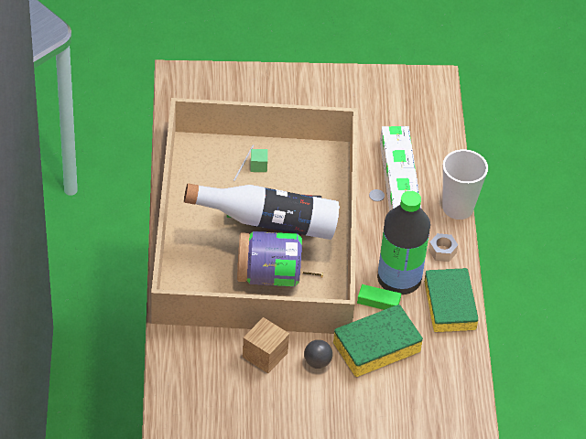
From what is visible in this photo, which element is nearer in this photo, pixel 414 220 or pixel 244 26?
pixel 414 220

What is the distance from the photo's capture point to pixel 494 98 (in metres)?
4.297

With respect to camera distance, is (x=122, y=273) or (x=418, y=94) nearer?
(x=418, y=94)

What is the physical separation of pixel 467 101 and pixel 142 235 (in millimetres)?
819

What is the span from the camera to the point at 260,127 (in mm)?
3118

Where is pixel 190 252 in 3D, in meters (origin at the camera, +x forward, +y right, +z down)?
(2.968, -0.158, 0.052)

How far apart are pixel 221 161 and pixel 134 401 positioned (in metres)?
0.787

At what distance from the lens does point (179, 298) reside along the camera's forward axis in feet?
9.286

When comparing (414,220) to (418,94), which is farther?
(418,94)

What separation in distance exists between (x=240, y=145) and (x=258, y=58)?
1248 millimetres

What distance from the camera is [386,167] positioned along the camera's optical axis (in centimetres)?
306.6

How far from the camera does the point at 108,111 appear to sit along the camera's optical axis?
4.212m

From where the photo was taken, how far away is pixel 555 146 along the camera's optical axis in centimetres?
420.9

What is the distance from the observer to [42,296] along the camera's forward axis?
3527mm

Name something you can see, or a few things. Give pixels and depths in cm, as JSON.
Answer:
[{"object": "bottle", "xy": [404, 245], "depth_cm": 284.9}, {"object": "block", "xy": [265, 345], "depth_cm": 280.3}]

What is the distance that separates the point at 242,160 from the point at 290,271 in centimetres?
29.0

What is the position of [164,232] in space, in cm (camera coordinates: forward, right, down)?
(296.4, -19.9, 2.1)

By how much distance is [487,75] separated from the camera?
170.97 inches
